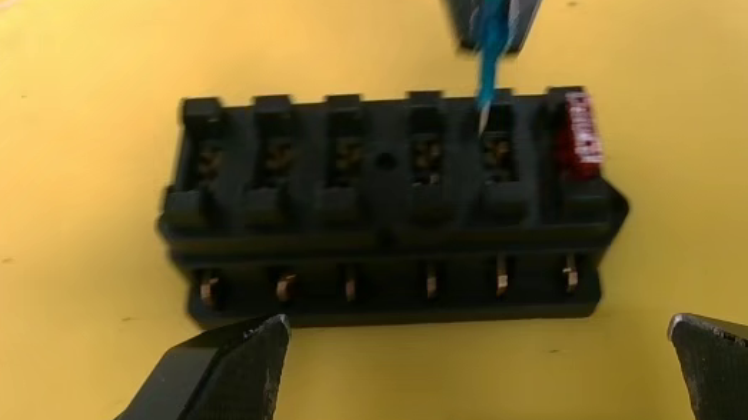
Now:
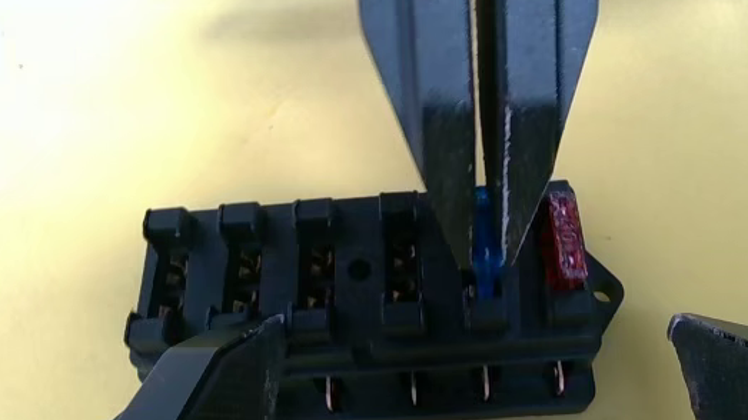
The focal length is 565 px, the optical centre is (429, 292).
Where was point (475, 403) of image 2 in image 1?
[489, 300]
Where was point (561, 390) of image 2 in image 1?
[572, 286]
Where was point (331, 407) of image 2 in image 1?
[350, 299]
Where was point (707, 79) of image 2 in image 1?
[709, 22]
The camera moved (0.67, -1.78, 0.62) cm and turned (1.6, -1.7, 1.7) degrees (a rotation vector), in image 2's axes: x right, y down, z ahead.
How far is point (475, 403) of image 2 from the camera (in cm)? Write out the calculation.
Match in image 1: (489, 300)
Lens distortion: small
Corrected for the turn = (489, 300) rotated by (-1.6, 1.7, -1.7) degrees = (507, 314)
Parallax in y = 314 - 403 = -89 px
Pixels from centre = 314 - 292 = 22 px
Depth = (focal length * move down - pixels from centre * move ahead) / parallax = (565 * (-1.78) - 22 * 0.62) / (-89) = (-1005.7 - 13.64) / (-89) = -1019.34 / (-89) = 11.5 cm
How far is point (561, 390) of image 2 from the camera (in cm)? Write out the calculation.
Match in image 1: (572, 286)
Lens distortion: small
Corrected for the turn = (572, 286) rotated by (-1.6, 1.7, -1.7) degrees = (590, 297)
Parallax in y = 297 - 390 = -93 px
Pixels from centre = 297 - 292 = 5 px
Depth = (focal length * move down - pixels from centre * move ahead) / parallax = (565 * (-1.78) - 5 * 0.62) / (-93) = (-1005.7 - 3.1) / (-93) = -1008.8 / (-93) = 10.8 cm
